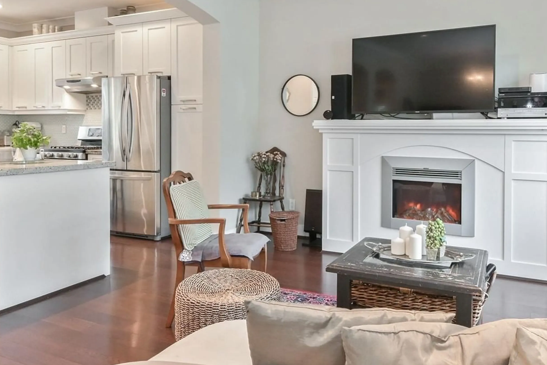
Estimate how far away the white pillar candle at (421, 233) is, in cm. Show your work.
Edges: (423, 223), (421, 248)
Actual size: about 14.0 cm
Apparent size = sqrt((423 - 421)^2 + (248 - 223)^2) = 25 px
Focal length: about 450 px
Distance from the camera = focal length * actual size / apparent size = 450 * 14.0 / 25 = 252.0 cm
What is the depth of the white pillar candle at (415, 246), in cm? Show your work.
Edges: (415, 233), (414, 260)
Actual size: about 14.8 cm
Apparent size = sqrt((415 - 414)^2 + (260 - 233)^2) = 27 px
Distance from the camera = focal length * actual size / apparent size = 450 * 14.8 / 27 = 246.7 cm
